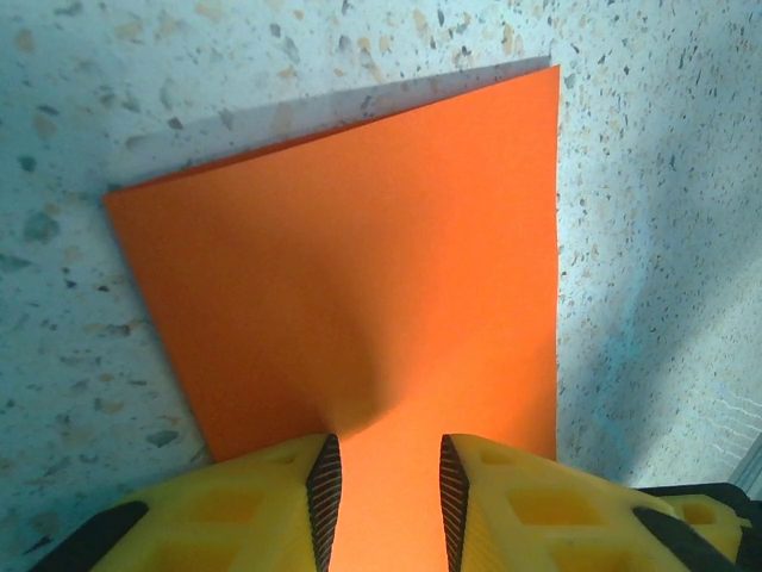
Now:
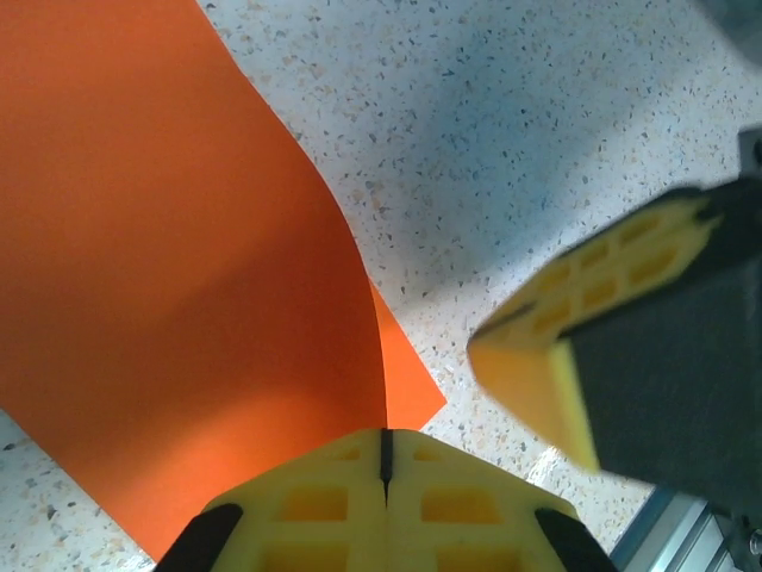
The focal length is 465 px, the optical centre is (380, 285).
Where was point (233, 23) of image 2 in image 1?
[569, 289]
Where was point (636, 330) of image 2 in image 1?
out of view
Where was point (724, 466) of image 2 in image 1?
out of view
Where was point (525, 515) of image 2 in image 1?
on the gripper
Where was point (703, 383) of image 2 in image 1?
out of view
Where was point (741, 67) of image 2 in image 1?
out of view
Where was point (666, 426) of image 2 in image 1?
out of view
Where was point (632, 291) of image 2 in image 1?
out of view
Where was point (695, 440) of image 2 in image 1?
out of view
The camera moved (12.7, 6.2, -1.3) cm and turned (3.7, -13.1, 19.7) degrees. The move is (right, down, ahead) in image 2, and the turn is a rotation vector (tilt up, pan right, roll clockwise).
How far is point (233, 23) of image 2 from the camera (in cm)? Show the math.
In image 1: (569, 289)
Lens distortion: small
With the camera's turn undone = (569, 289) rotated by (-3.7, 13.1, -19.7) degrees = (699, 229)
Disparity in x = 699 − 233 = 466 px
Pixels from centre = 699 − 380 = 319 px
Depth = (focal length × move right − pixels from centre × move ahead) ÷ disparity = (465 × 12.7 − 319 × (-1.3)) ÷ 466 = (5905.5 − (-414.7)) ÷ 466 = 6320.2 ÷ 466 = 13.6 cm
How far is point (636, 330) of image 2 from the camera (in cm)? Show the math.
In image 1: out of view, so can't triangulate
Depth ≈ 8.7 cm
